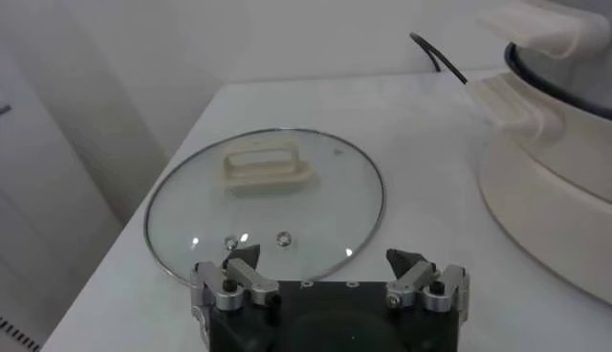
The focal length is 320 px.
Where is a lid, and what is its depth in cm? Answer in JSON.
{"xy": [279, 189], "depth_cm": 37.4}
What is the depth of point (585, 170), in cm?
21.7
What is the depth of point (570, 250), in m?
0.247
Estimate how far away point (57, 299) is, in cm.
56.5
